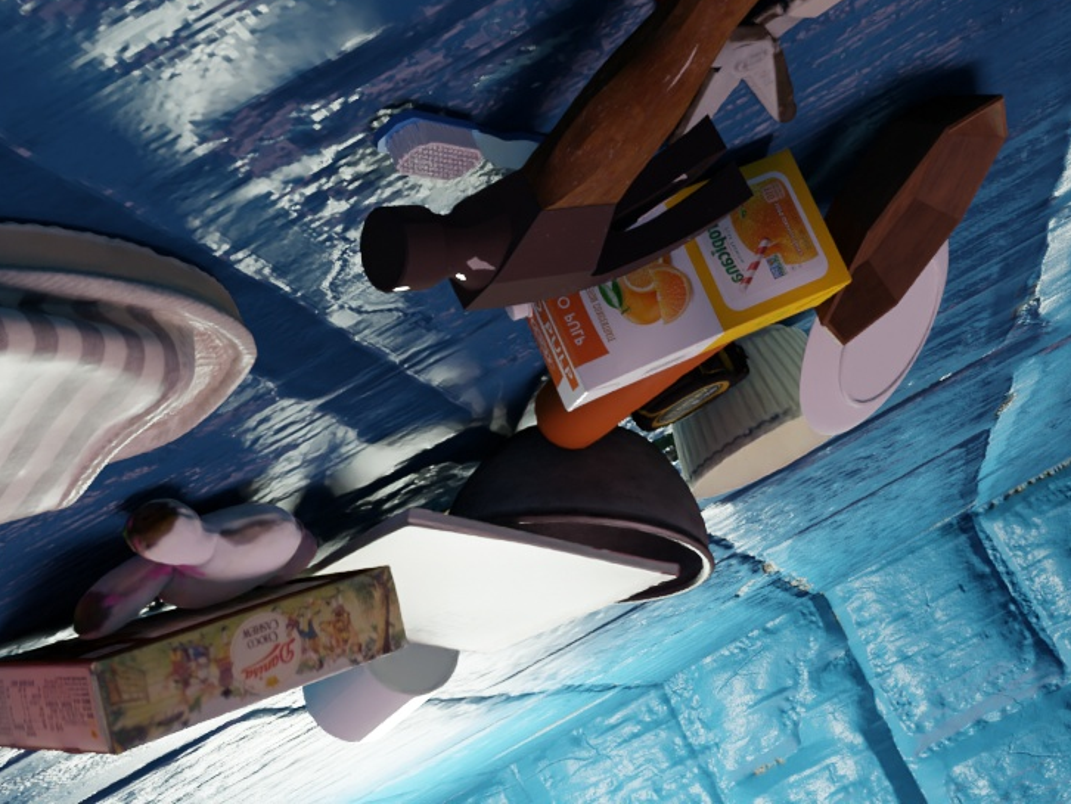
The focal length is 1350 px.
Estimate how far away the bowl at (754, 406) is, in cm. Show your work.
Endpoints: (802, 331), (698, 500)
Actual size ≈ 11.4 cm
Apparent size = √((802 − 698)² + (500 − 331)²) = 198 px
Distance from the camera = focal length × actual size / apparent size = 1350 × 11.4 / 198 = 77.7 cm
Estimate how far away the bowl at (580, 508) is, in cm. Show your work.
Endpoints: (485, 460), (711, 571)
Actual size ≈ 13.4 cm
Apparent size = √((711 − 485)² + (571 − 460)²) = 252 px
Distance from the camera = focal length × actual size / apparent size = 1350 × 13.4 / 252 = 71.8 cm
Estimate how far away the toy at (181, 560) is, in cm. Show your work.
Endpoints: (75, 612), (316, 544)
Actual size ≈ 11.1 cm
Apparent size = √((316 − 75)² + (612 − 544)²) = 250 px
Distance from the camera = focal length × actual size / apparent size = 1350 × 11.1 / 250 = 59.9 cm
